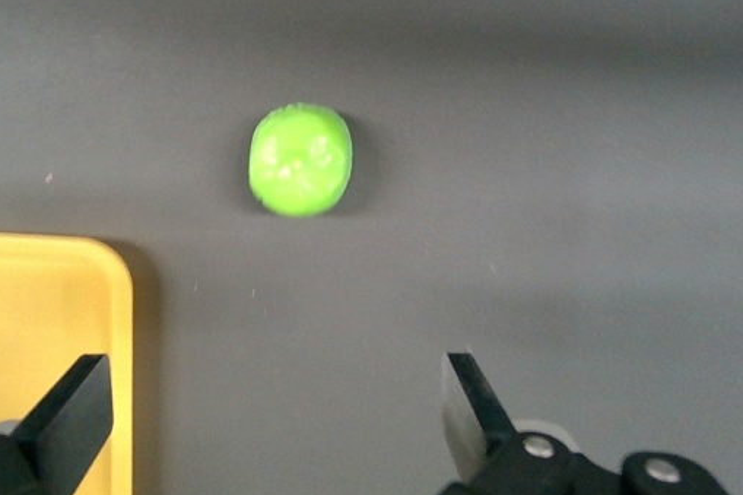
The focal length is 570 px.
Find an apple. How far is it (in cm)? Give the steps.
Position in the image: (301, 159)
Edges: (300, 102), (300, 216)
Span in pixels = 216 - 102 = 114 px
Real span ≈ 7.1 cm
Distance from the camera = focal length · real span / span in pixels = 570 · 7.1 / 114 = 35.5 cm
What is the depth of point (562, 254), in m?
0.409
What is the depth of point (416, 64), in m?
0.395
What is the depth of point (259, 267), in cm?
41.5
